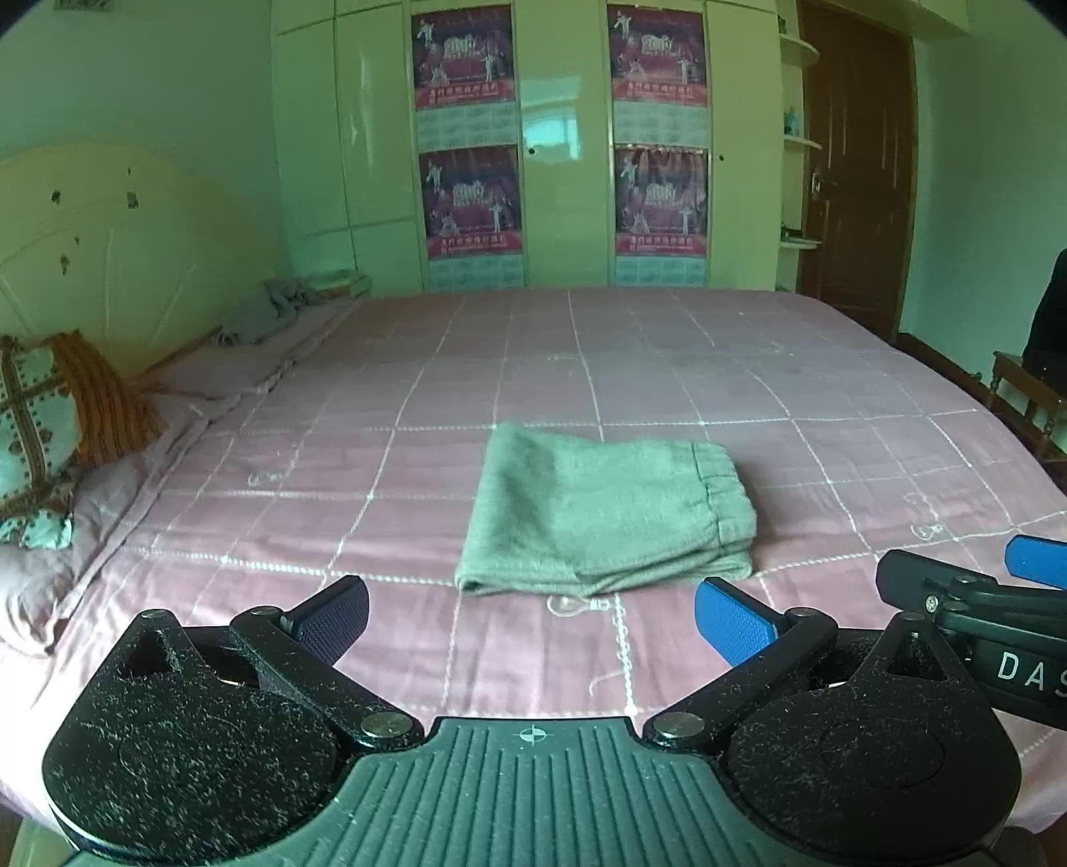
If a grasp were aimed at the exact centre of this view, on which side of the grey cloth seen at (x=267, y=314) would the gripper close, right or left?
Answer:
right
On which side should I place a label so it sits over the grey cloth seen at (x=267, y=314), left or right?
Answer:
left
